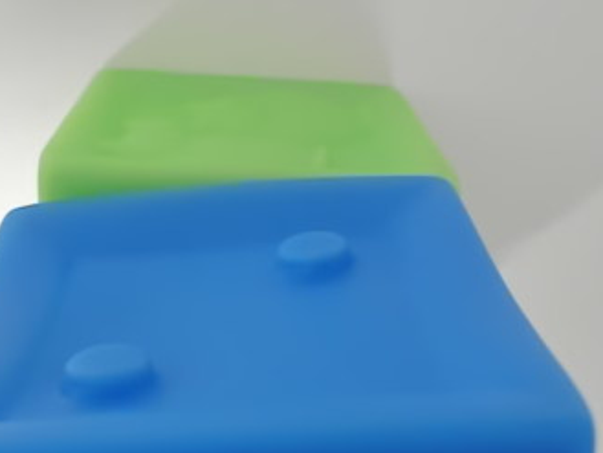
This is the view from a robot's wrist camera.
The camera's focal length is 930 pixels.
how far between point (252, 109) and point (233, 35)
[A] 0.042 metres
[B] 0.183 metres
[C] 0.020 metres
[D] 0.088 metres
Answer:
C
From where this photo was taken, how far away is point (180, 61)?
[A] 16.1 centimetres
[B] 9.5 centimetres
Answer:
A
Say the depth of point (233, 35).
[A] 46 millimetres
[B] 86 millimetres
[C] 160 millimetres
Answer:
C
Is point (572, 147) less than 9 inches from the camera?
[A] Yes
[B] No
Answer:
A
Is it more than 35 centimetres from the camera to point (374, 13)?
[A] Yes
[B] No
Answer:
B
